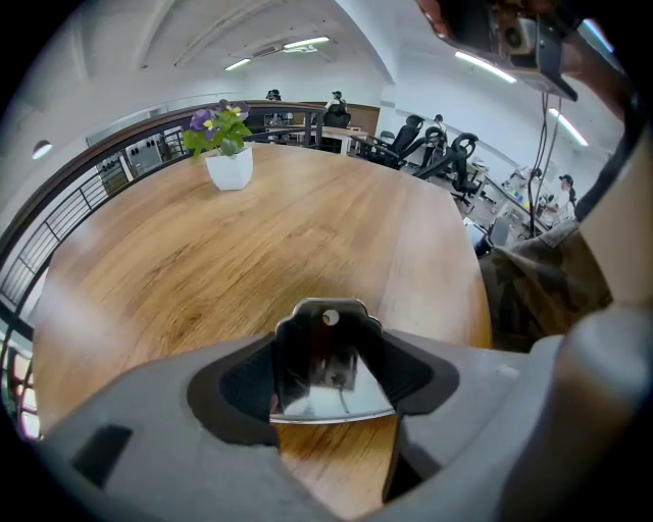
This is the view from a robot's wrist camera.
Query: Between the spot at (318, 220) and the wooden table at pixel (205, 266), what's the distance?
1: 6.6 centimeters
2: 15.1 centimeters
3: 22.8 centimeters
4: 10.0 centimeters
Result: 2
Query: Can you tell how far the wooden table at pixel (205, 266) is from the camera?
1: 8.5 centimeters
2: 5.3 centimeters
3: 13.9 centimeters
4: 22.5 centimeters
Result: 3
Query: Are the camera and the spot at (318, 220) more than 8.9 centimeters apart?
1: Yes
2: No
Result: 1
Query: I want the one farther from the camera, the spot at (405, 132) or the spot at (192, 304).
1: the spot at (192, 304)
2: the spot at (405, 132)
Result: 2
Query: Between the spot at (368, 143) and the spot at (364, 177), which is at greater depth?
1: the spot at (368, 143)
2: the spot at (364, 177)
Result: 1
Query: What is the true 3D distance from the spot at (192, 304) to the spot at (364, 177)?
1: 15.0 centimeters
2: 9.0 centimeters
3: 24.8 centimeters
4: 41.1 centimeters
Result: 4
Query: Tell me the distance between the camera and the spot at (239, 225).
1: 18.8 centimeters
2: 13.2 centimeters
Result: 1
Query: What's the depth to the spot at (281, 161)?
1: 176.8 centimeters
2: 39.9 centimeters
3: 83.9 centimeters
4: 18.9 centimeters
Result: 2
